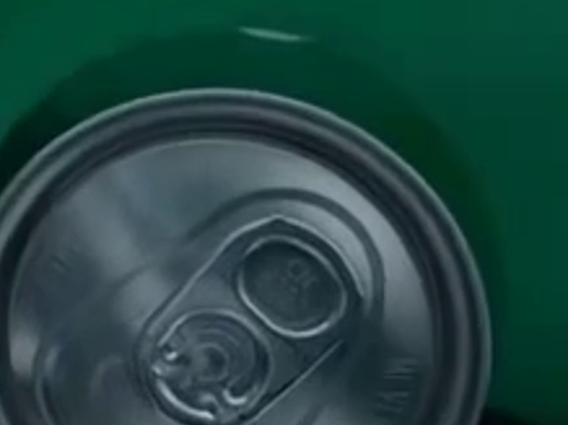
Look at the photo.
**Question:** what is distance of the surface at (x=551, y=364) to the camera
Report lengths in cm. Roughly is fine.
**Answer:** Roughly 21 centimetres.

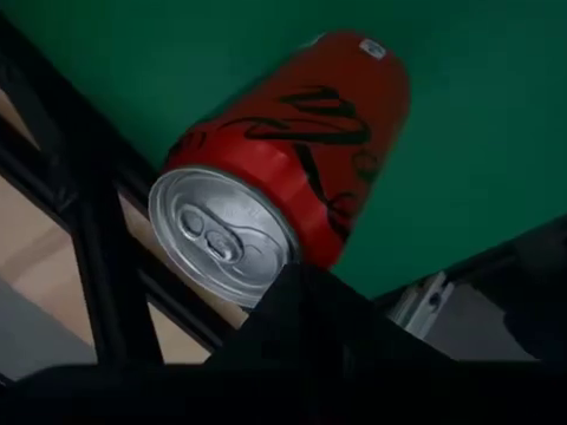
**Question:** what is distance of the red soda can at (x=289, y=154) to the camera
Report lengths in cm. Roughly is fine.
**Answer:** Roughly 10 centimetres.

